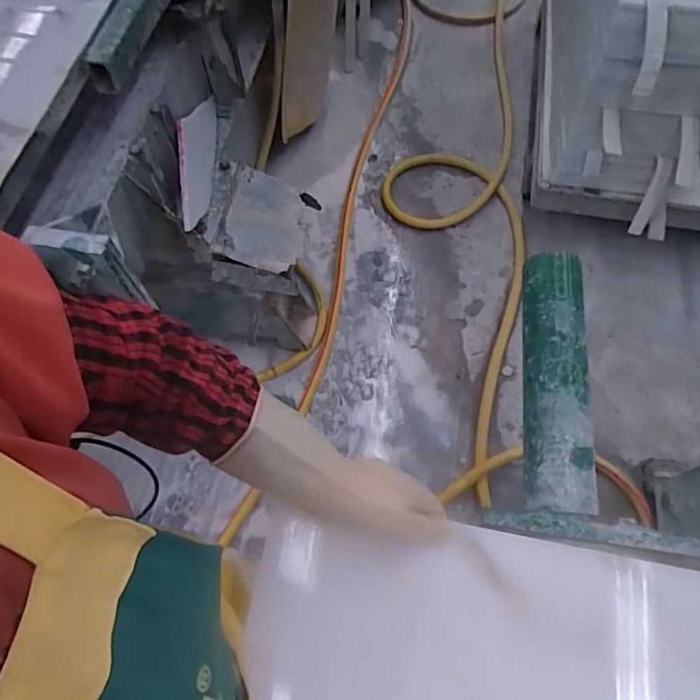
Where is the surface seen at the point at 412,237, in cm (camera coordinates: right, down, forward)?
(19.2, -34.7, 159.7)

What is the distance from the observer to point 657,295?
4.697 ft

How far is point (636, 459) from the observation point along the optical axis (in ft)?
4.27

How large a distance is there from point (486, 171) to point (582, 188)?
37.9 centimetres

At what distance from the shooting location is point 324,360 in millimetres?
1405

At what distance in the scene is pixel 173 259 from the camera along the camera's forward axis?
3.724ft

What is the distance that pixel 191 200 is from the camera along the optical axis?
1.08m

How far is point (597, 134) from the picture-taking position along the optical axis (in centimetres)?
121.9

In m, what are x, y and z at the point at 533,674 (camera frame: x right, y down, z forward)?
(0.164, 0.292, 0.457)

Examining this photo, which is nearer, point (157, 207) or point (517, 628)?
point (517, 628)

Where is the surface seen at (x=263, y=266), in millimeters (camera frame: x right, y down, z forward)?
(-193, -185, 1137)

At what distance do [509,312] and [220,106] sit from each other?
92.2 centimetres

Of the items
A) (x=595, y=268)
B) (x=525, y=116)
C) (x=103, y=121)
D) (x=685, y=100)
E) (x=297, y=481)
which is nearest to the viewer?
(x=297, y=481)

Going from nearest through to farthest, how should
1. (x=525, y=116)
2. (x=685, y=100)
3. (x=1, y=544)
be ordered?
(x=1, y=544)
(x=685, y=100)
(x=525, y=116)

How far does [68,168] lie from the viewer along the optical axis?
900 mm

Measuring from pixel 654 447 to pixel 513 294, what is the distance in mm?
533

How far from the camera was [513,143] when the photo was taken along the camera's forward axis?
5.537 ft

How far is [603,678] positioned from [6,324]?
53.3 centimetres

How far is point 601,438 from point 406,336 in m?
0.57

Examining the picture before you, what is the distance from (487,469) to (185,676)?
1081 mm

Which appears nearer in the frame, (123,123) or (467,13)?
(123,123)

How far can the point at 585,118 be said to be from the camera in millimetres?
1216

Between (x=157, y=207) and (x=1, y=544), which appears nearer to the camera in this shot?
(x=1, y=544)
